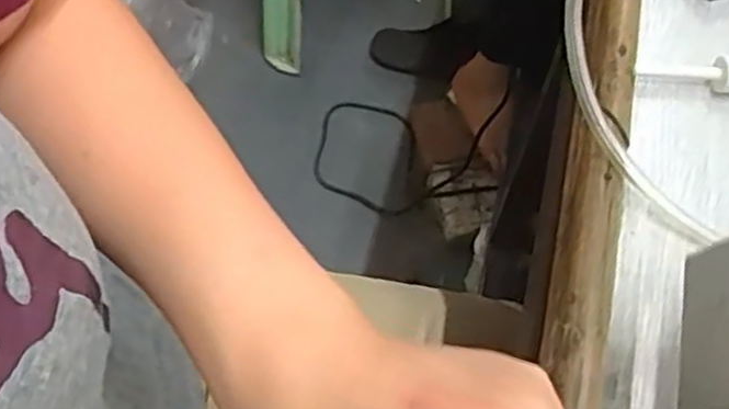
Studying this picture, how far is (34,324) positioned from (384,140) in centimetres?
103.4

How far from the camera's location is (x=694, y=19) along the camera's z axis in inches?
16.42

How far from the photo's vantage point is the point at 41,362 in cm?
20.0

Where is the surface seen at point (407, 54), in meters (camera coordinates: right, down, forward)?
(0.069, -0.239, 1.253)

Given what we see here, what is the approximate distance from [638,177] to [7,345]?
274 mm

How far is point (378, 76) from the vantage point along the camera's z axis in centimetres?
128.4

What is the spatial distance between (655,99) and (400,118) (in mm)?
831

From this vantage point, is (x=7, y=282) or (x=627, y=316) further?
(x=627, y=316)

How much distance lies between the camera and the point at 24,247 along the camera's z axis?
0.200 metres

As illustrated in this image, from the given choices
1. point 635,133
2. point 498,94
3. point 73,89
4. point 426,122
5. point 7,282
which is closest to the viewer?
point 7,282

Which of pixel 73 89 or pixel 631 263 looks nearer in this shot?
pixel 73 89

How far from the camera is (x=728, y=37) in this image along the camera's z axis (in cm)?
40.7

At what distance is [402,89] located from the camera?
1257mm

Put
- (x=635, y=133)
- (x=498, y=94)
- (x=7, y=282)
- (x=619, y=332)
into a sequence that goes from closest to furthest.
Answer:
1. (x=7, y=282)
2. (x=619, y=332)
3. (x=635, y=133)
4. (x=498, y=94)

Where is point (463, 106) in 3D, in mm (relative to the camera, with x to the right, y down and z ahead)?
(139, -137, 1106)

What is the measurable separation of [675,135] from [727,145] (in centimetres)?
2.6

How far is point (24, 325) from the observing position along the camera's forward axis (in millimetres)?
197

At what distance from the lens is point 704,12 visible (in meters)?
0.421

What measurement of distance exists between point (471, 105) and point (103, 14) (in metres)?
0.836

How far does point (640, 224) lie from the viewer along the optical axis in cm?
36.2

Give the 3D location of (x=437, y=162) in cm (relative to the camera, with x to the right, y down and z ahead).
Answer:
(10.7, -6.1, 114.8)

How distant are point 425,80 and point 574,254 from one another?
0.923 m

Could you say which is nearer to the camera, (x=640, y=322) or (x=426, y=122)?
(x=640, y=322)
